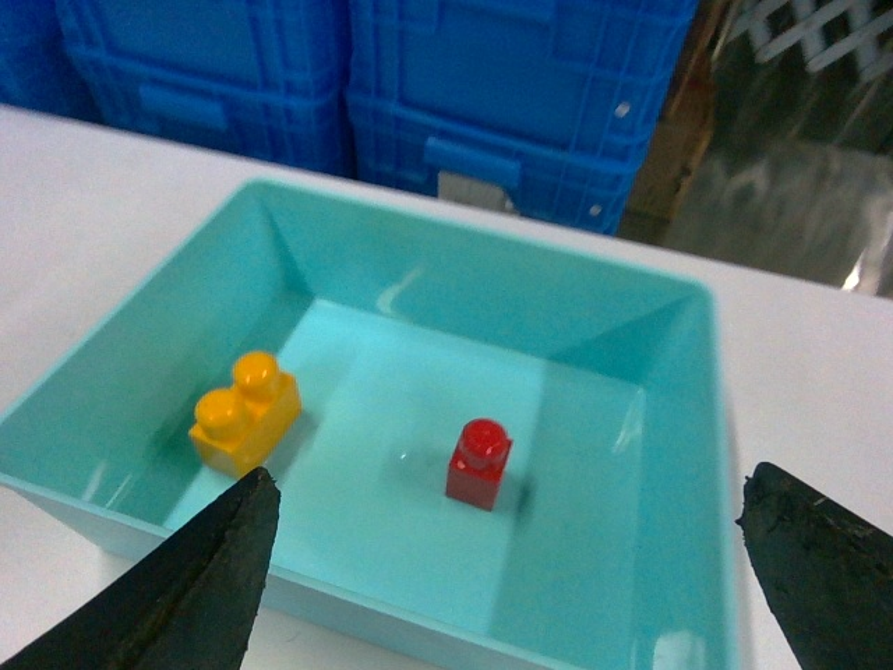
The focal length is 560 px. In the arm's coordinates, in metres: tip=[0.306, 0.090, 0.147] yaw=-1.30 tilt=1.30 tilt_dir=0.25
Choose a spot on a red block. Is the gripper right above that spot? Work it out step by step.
Red block: at (477, 461)
Spot straight below the gripper: below the image
Offset right in the image: about 0.015 m
Offset up in the image: about 0.115 m
Image right, in the arm's axes = (cos(yaw), sin(yaw)) = (cos(-1.30), sin(-1.30)) = (0.267, -0.964)
Image up, in the arm's axes = (-sin(yaw), cos(yaw)) = (0.964, 0.267)
Move = offset right * image right + offset up * image up = 0.015 * (0.267, -0.964) + 0.115 * (0.964, 0.267) = (0.115, 0.016) m
Target = tip + move = (0.306, 0.090) + (0.115, 0.016) = (0.421, 0.106) m
Length of the move = sqrt(0.115^2 + 0.016^2) = 0.116 m
Lined up (within 0.02 m)? 0.116 >= 0.02, so no
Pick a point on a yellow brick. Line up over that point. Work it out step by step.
Yellow brick: at (244, 409)
Spot straight below the gripper: below the image
Offset right in the image: about -0.113 m
Offset up in the image: about 0.135 m
Image right, in the arm's axes = (cos(yaw), sin(yaw)) = (cos(-1.30), sin(-1.30)) = (0.267, -0.964)
Image up, in the arm's axes = (-sin(yaw), cos(yaw)) = (0.964, 0.267)
Move = offset right * image right + offset up * image up = -0.113 * (0.267, -0.964) + 0.135 * (0.964, 0.267) = (0.100, 0.145) m
Target = tip + move = (0.306, 0.090) + (0.100, 0.145) = (0.406, 0.235) m
Length of the move = sqrt(0.100^2 + 0.145^2) = 0.176 m
Lined up already (within 0.02 m)? 0.176 >= 0.02, so no
